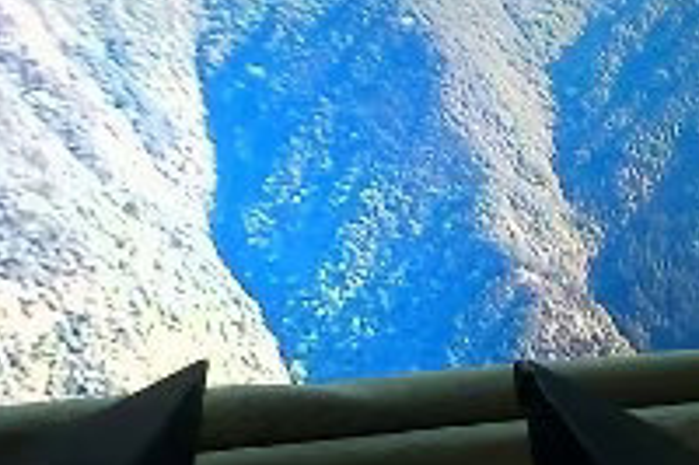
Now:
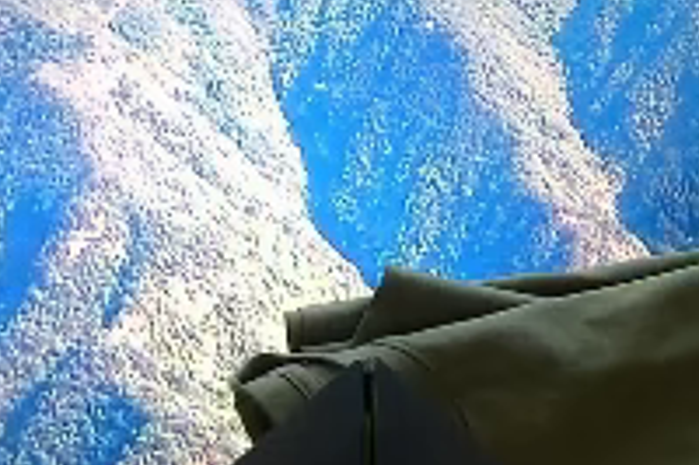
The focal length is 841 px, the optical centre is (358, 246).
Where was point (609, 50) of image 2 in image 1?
[609, 90]
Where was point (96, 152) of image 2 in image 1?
out of view
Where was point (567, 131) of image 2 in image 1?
[546, 175]
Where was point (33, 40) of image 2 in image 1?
out of view
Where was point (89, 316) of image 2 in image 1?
out of view
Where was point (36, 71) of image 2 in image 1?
out of view
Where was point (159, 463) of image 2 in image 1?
out of view
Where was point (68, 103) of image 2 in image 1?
out of view
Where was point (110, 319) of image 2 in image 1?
out of view
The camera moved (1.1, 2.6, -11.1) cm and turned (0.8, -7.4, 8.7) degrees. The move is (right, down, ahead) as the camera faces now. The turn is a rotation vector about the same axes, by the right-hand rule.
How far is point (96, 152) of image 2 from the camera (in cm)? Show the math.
Same point in image 1: out of view, so can't triangulate
Depth by eye ~ 47.3 cm
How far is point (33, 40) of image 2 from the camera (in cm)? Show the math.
Same point in image 1: out of view, so can't triangulate
Depth by eye ~ 48.4 cm
